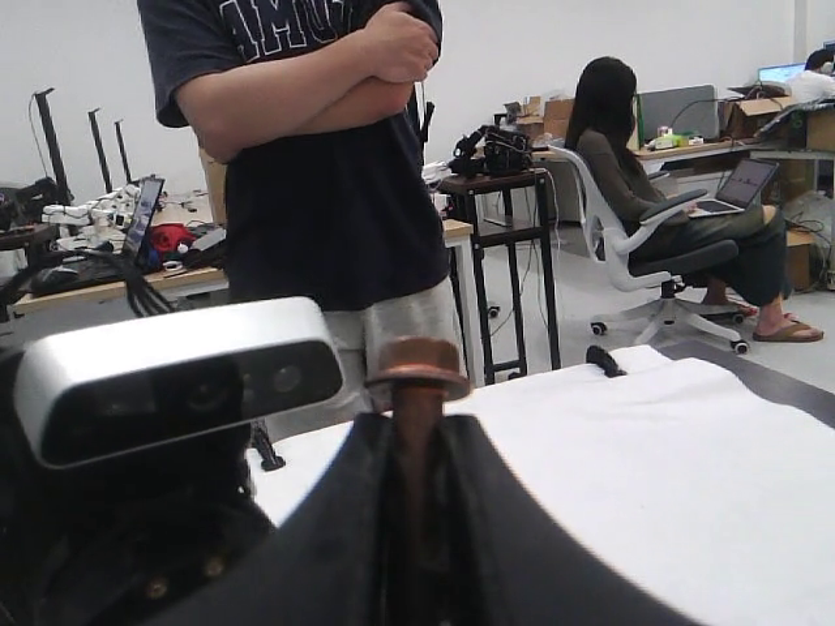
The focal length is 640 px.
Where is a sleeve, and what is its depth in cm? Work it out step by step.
Position in the image: (189, 44)
Edge pixels: (151, 65), (238, 50)
Apparent span = √((238 − 151)² + (65 − 50)²) = 88 px
Physical span ≈ 12.1 cm
Depth = focal length × physical span / apparent span = 640 × 12.1 / 88 = 88.0 cm
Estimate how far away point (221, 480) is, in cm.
18.9
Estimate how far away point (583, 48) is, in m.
4.51
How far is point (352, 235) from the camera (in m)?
1.01
